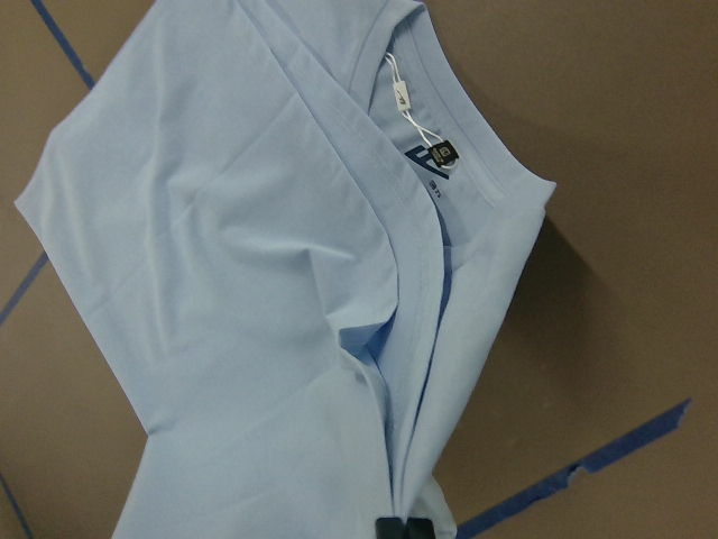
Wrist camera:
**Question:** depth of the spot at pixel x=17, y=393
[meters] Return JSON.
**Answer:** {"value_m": 0.549}

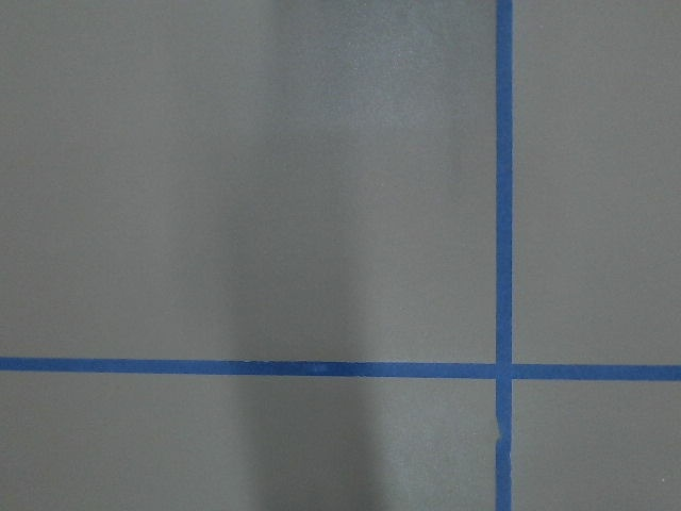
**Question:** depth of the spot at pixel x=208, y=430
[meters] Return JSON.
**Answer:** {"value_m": 0.343}

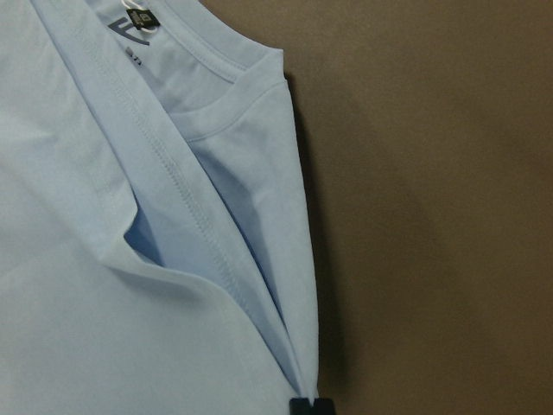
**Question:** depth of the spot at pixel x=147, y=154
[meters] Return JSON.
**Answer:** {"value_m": 0.235}

